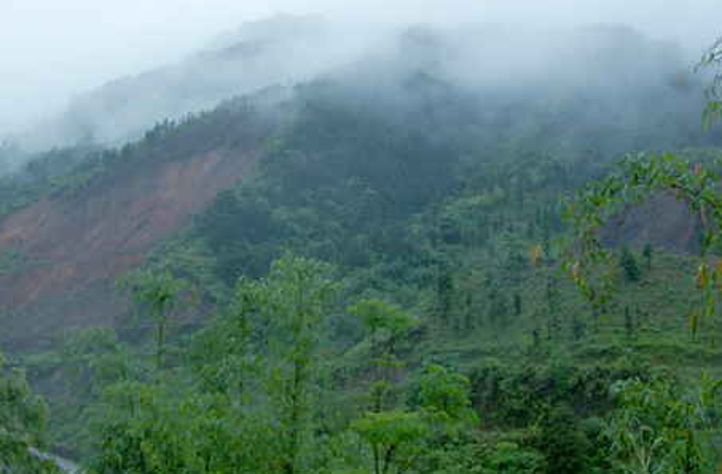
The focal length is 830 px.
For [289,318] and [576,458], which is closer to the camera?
[289,318]

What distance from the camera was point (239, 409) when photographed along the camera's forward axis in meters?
9.63

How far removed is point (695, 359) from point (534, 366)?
8038 mm

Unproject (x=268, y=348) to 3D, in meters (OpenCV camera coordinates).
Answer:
(-1.14, 1.34, 10.18)

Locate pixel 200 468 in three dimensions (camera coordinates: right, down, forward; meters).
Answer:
(-1.84, 2.58, 9.51)

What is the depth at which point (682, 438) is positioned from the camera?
6749 mm

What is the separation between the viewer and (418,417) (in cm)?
735

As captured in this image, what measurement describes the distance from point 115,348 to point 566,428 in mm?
25487

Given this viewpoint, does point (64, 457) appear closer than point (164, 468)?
No

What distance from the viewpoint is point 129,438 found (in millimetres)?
10941

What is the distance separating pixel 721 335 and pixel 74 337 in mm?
41719

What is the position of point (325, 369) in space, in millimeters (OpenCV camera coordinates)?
(-450, 1564, 10159)

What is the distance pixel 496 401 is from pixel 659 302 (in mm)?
14852

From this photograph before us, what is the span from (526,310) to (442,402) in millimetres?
55448

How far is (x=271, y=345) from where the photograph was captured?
1009cm

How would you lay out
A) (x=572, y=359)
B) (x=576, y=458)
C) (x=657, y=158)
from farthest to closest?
(x=572, y=359)
(x=576, y=458)
(x=657, y=158)

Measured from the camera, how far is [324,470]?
958cm

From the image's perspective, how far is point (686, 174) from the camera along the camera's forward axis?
544 centimetres

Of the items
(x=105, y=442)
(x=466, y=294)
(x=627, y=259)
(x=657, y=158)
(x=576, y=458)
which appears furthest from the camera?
(x=466, y=294)

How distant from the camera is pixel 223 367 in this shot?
404 inches

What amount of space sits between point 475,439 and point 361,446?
101ft

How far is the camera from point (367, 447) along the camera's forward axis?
9476 millimetres
